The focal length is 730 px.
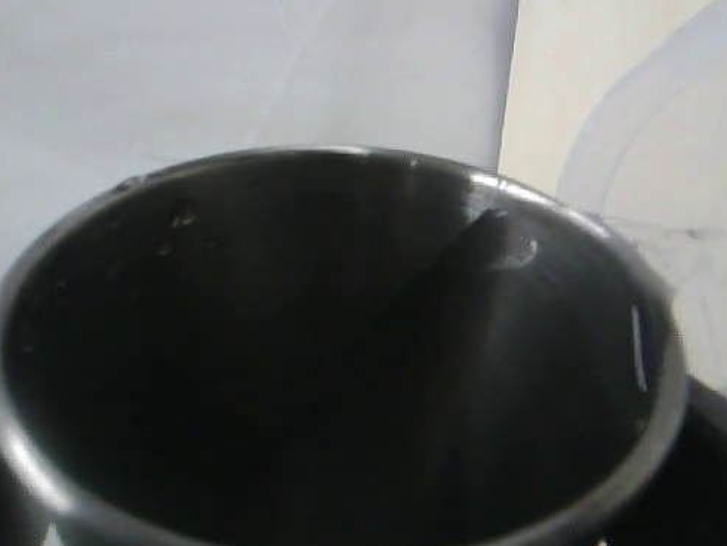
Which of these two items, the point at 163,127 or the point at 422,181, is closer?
the point at 422,181

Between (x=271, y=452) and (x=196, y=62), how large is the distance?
0.33 meters

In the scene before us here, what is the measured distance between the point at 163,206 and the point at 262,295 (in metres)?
0.03

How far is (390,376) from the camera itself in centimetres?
14.3

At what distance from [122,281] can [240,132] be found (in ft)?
1.08

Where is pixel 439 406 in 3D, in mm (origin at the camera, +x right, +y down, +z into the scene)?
(14, 25, 140)

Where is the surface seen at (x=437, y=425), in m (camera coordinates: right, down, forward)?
(0.014, 0.029, 0.141)

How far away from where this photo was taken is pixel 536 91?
49.3cm

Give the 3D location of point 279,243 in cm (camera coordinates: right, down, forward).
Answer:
(-1.5, -0.5, 13.3)

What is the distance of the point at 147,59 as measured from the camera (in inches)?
16.09

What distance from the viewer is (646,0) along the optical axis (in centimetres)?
42.3

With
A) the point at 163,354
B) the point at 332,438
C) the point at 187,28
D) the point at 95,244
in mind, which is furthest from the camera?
the point at 187,28

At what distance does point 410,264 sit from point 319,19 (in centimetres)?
37.8

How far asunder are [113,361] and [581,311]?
2.91 inches

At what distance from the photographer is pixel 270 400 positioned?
0.15 metres

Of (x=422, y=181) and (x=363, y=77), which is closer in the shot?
(x=422, y=181)

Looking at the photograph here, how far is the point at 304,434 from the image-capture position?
0.15m

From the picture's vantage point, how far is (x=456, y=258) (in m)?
0.13

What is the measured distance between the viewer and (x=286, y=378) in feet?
0.48

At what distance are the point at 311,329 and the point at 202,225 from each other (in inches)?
1.26

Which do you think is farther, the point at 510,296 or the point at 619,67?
the point at 619,67

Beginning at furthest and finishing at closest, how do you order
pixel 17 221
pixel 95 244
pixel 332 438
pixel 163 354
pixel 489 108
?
pixel 489 108 > pixel 17 221 > pixel 332 438 > pixel 163 354 > pixel 95 244

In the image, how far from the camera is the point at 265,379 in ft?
0.47
